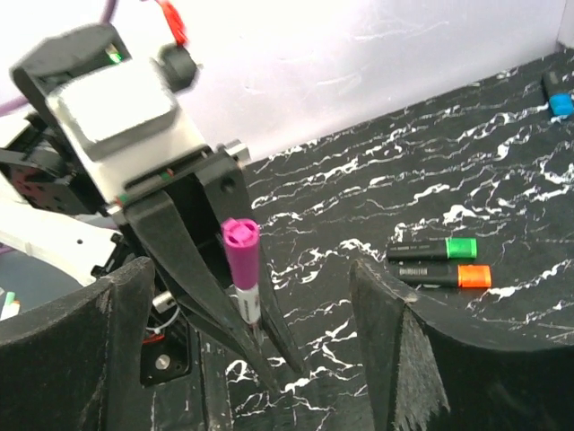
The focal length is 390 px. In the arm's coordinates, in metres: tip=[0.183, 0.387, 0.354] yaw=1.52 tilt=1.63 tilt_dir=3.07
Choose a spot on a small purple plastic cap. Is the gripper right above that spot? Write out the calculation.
Small purple plastic cap: pixel (240, 229)
Where the gripper would land: (251, 265)
Error right in the picture ≈ 0.003 m
Error up in the picture ≈ 0.000 m
Picture right, in the arm's axes = (cos(yaw), sin(yaw)) = (cos(1.52), sin(1.52)) = (0.051, 0.999)
Picture up, in the arm's axes = (-sin(yaw), cos(yaw)) = (-0.999, 0.051)
Move = error right × picture right + error up × picture up = 0.003 × (0.051, 0.999) + 0.000 × (-0.999, 0.051) = (0.000, 0.003) m
Target = tip + move = (0.183, 0.387) + (0.000, 0.003) = (0.183, 0.390) m
Distance to move = √(0.000² + 0.003²) = 0.003 m
Lined up (within 0.02 m)? 0.003 < 0.02, so yes
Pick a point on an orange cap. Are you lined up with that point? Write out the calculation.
Orange cap: pixel (475, 278)
Where the gripper would land: (251, 265)
Error right in the picture ≈ 0.170 m
Error up in the picture ≈ 0.167 m, ignoring height (the point only appears below the landing spot because of the viewpoint)
Picture right, in the arm's axes = (cos(yaw), sin(yaw)) = (cos(1.52), sin(1.52)) = (0.051, 0.999)
Picture up, in the arm's axes = (-sin(yaw), cos(yaw)) = (-0.999, 0.051)
Move = error right × picture right + error up × picture up = 0.170 × (0.051, 0.999) + 0.167 × (-0.999, 0.051) = (-0.158, 0.178) m
Target = tip + move = (0.183, 0.387) + (-0.158, 0.178) = (0.025, 0.565) m
Distance to move = √((-0.158)² + 0.178²) = 0.238 m
Lined up (within 0.02 m)? 0.238 ≥ 0.02, so no
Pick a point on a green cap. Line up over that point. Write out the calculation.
Green cap: pixel (459, 246)
Where the gripper would land: (251, 265)
Error right in the picture ≈ 0.166 m
Error up in the picture ≈ 0.214 m
Picture right, in the arm's axes = (cos(yaw), sin(yaw)) = (cos(1.52), sin(1.52)) = (0.051, 0.999)
Picture up, in the arm's axes = (-sin(yaw), cos(yaw)) = (-0.999, 0.051)
Move = error right × picture right + error up × picture up = 0.166 × (0.051, 0.999) + 0.214 × (-0.999, 0.051) = (-0.205, 0.177) m
Target = tip + move = (0.183, 0.387) + (-0.205, 0.177) = (-0.022, 0.564) m
Distance to move = √((-0.205)² + 0.177²) = 0.271 m
Lined up to begin with (within 0.02 m)? 0.271 ≥ 0.02, so no
